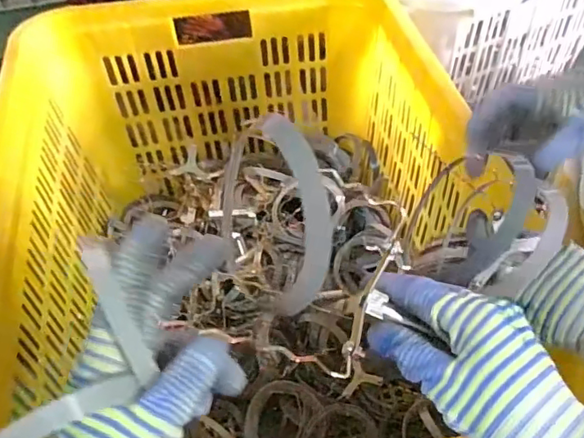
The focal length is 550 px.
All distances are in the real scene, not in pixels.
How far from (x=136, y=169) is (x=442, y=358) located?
92.8 centimetres

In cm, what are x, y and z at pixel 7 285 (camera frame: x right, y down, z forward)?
(-29.1, 7.2, 59.6)

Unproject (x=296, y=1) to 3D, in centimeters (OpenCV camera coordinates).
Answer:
(1.3, -36.0, 98.5)

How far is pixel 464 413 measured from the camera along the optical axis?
26.4cm

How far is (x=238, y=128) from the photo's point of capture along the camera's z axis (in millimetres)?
1116

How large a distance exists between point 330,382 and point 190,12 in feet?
2.165

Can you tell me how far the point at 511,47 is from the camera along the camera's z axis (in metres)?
1.141

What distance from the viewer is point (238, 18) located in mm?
1060

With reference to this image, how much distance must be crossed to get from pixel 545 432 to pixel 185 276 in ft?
0.661

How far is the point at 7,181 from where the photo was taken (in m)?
0.685

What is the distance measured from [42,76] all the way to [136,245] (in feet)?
2.309

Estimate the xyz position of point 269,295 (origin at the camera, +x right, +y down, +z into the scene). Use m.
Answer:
(-0.034, 0.123, 0.861)

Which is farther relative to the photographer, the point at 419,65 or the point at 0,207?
the point at 419,65

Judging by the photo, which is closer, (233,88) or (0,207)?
(0,207)

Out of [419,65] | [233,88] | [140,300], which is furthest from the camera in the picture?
[233,88]

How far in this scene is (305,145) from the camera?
113.9cm

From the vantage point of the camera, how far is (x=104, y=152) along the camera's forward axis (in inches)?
41.75

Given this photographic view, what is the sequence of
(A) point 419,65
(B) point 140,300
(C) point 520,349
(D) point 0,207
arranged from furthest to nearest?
(A) point 419,65 > (D) point 0,207 > (B) point 140,300 > (C) point 520,349

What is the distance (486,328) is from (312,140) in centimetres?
89.3

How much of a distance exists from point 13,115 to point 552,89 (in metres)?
0.649

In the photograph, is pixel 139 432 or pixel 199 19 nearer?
pixel 139 432

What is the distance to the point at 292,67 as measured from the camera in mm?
1058

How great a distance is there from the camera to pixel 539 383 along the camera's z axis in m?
0.255
